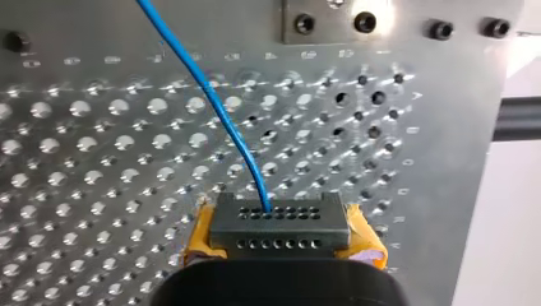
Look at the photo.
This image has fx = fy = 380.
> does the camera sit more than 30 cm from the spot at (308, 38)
Nope
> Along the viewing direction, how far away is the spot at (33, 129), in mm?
Looking through the camera, the spot at (33, 129) is about 206 mm away.
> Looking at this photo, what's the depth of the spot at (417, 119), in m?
The estimated depth of the spot at (417, 119) from the camera is 0.221 m.
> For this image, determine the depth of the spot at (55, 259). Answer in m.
The spot at (55, 259) has a depth from the camera of 0.238 m.
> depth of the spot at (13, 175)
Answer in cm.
The distance between the lens and the spot at (13, 175) is 21.5 cm.
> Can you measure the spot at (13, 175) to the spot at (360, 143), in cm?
In the real scene, the spot at (13, 175) and the spot at (360, 143) are separated by 19.7 cm, point to point.
